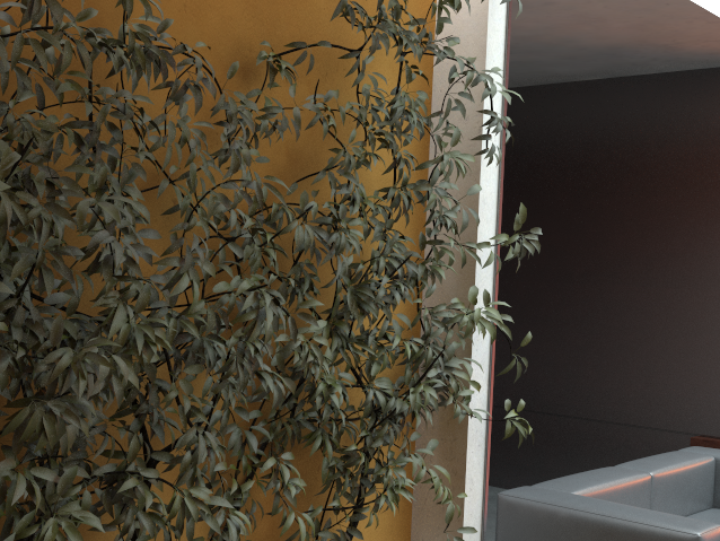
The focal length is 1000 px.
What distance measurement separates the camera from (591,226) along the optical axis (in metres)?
6.96

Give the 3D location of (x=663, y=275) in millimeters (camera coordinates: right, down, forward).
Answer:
(2027, 29, 6574)

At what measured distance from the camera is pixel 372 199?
3643 mm

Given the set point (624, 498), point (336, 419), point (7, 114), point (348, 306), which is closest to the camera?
point (7, 114)

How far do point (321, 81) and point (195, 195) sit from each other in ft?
2.56

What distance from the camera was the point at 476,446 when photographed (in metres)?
3.74

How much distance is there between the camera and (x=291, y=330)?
8.78 ft

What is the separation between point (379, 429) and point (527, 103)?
15.1ft

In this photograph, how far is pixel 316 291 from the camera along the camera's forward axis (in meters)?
3.20

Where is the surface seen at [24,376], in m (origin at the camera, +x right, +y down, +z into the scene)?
(-0.70, 0.22, 2.13)

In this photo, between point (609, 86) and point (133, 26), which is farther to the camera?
point (609, 86)

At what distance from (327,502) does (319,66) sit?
1.46 m

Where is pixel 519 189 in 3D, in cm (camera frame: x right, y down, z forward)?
(119, -60, 738)

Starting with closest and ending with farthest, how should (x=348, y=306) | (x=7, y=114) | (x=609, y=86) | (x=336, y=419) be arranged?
(x=7, y=114) < (x=348, y=306) < (x=336, y=419) < (x=609, y=86)

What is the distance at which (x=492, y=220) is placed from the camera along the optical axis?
3.77 m

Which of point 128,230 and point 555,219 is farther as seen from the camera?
point 555,219

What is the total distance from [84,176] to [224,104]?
1.42ft

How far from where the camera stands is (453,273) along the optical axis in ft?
12.4

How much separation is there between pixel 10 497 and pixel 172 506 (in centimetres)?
48

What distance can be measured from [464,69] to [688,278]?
10.9 feet

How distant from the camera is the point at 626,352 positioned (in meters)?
6.73

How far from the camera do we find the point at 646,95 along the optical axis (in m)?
6.71
